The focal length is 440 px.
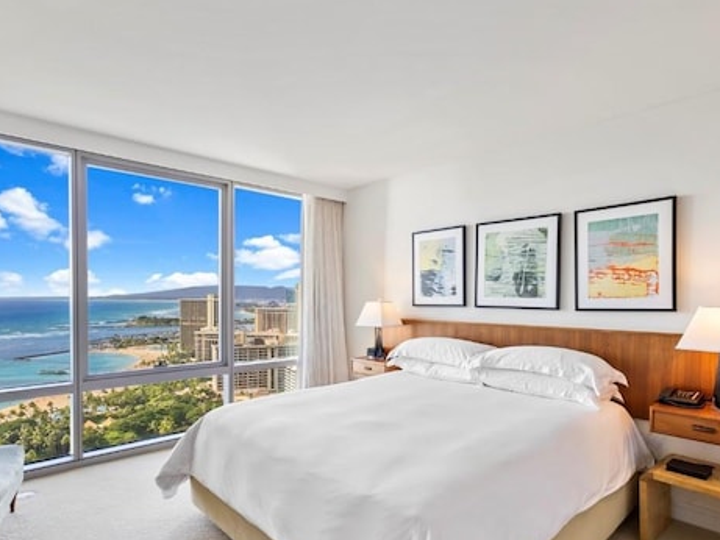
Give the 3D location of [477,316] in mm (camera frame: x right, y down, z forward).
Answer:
(1039, 416, 3852)

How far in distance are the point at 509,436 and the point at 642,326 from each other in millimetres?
1519

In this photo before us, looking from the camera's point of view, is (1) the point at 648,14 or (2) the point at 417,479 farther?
(1) the point at 648,14

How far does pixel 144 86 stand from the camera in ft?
8.73

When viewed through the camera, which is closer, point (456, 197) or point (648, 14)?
point (648, 14)

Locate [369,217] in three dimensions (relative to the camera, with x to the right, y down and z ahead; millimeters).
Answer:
(106, -573, 4907)

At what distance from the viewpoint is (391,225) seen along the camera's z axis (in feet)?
15.3

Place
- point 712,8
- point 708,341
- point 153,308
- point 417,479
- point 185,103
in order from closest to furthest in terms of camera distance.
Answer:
point 417,479 < point 712,8 < point 708,341 < point 185,103 < point 153,308

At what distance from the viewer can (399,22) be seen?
6.70ft

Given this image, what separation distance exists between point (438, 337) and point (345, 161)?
1827 millimetres

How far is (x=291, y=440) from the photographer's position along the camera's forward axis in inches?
81.4

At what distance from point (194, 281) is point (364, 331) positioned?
1928 mm

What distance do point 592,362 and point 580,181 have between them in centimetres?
135

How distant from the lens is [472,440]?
199cm

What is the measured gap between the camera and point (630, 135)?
3032 mm

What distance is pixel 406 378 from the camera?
11.3 feet

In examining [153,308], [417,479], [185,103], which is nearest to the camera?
[417,479]

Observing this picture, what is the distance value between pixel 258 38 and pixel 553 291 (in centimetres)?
262

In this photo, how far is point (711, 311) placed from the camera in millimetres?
2356

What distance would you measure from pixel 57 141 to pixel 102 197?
56cm

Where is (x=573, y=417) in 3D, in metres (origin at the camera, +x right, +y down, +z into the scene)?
(1.17, 0.81, 2.35)

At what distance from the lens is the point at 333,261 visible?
5.02 metres

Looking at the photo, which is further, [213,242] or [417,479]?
[213,242]
